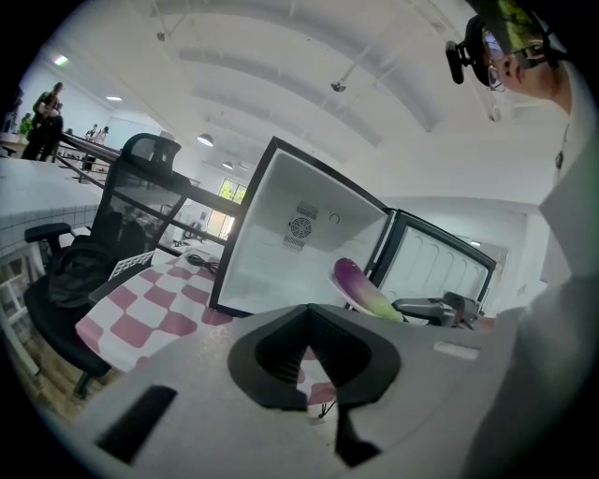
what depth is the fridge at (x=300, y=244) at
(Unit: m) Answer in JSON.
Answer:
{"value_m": 0.591}
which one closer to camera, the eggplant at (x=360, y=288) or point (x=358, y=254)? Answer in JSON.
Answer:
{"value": "eggplant at (x=360, y=288)"}
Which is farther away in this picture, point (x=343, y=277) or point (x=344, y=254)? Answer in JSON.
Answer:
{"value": "point (x=344, y=254)"}
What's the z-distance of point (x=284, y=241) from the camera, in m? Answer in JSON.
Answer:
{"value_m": 0.569}
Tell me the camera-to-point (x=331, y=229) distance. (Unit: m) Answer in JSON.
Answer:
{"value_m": 0.612}
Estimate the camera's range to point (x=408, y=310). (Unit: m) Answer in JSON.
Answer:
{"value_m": 0.180}
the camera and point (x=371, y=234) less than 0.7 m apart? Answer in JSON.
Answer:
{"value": true}
